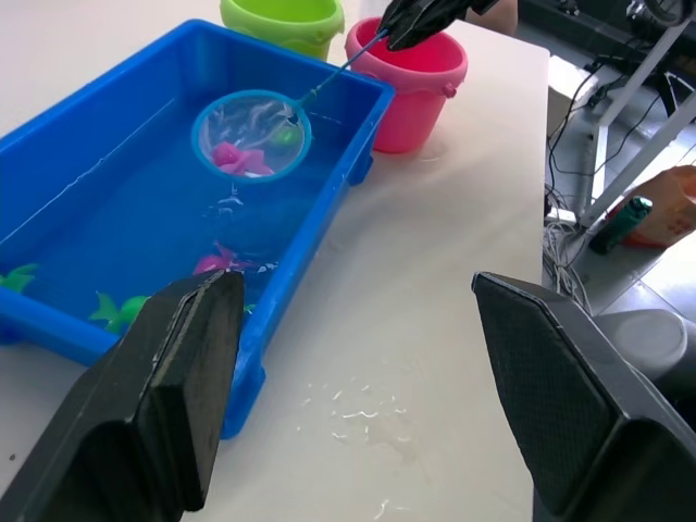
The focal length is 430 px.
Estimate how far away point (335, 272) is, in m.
0.32
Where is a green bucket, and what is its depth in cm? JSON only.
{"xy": [302, 26], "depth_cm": 36.3}
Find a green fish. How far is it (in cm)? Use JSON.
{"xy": [116, 318], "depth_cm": 25.4}
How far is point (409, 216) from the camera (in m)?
0.37
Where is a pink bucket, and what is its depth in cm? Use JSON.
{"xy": [411, 76], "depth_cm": 34.1}
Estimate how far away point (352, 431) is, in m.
0.25
